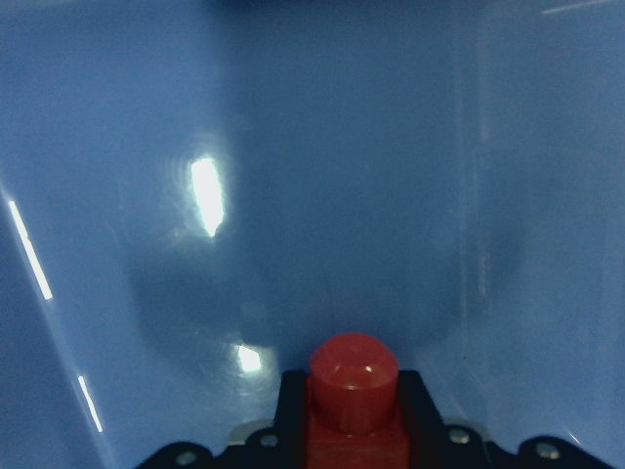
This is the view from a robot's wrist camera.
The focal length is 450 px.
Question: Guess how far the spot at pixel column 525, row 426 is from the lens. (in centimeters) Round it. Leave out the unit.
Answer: 17

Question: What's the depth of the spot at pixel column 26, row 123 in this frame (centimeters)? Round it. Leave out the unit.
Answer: 12

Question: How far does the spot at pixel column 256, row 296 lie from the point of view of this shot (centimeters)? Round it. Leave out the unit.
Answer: 14

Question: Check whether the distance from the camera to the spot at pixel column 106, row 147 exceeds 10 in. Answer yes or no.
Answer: No.

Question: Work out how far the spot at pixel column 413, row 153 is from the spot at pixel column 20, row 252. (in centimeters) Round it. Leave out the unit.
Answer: 12

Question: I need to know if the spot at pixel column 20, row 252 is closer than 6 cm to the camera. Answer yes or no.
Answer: No.

